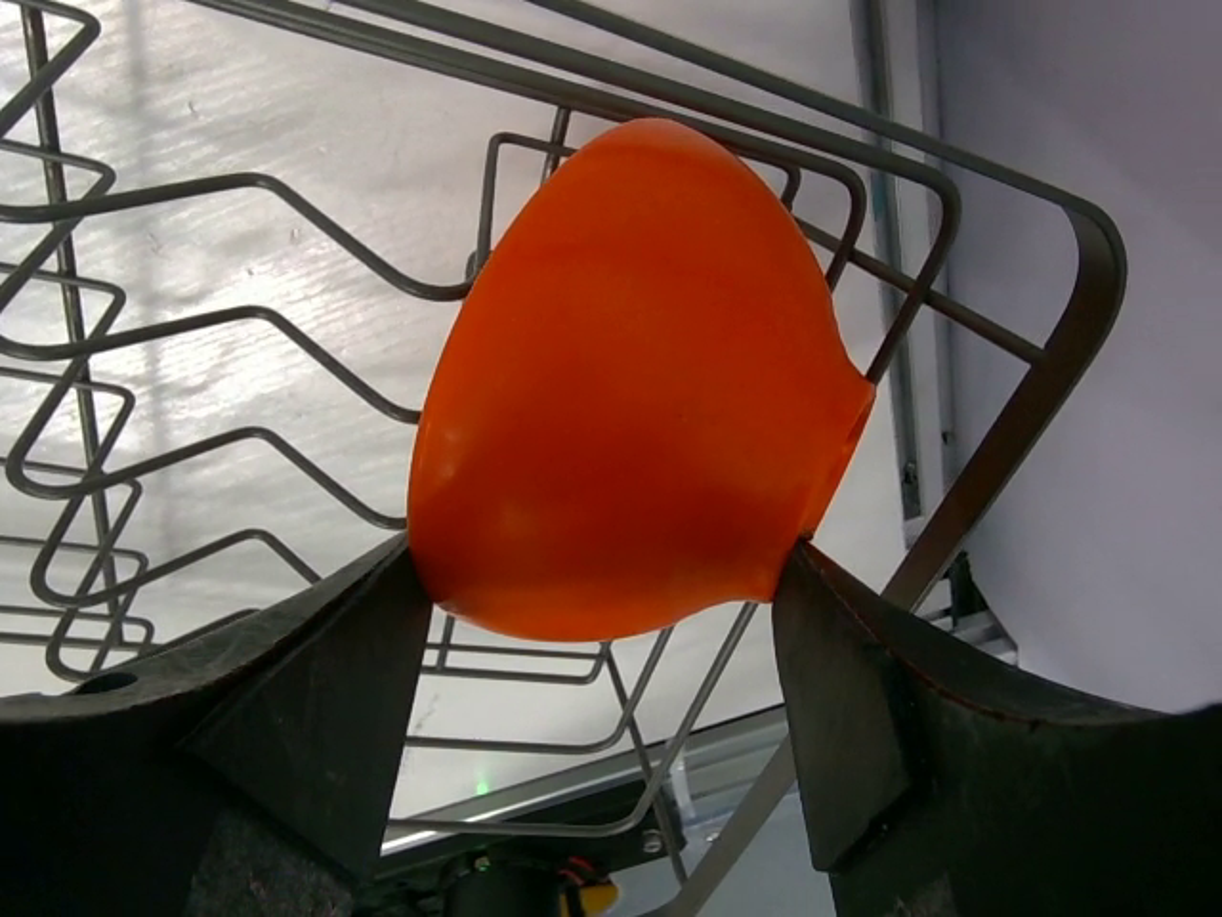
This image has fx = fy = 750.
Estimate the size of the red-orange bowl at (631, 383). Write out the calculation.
Physical span ≈ 8.6 cm
Edges: (528, 639), (759, 178)
Span in the image = √((759 - 528)² + (639 - 178)²) = 516 px
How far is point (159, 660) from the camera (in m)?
0.085
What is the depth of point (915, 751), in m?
0.077
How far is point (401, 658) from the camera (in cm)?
13.2
